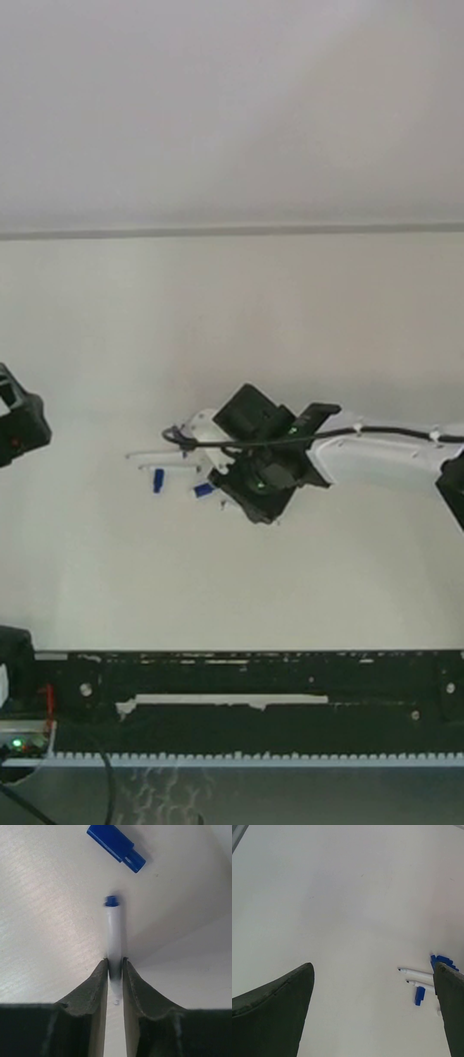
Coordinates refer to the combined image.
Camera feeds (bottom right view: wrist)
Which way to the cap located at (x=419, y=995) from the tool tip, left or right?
Right.
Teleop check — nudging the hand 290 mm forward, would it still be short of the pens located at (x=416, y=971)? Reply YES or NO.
NO.
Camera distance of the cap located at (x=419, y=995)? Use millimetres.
384 mm.
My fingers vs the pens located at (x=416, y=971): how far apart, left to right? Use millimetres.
81 mm to the right.
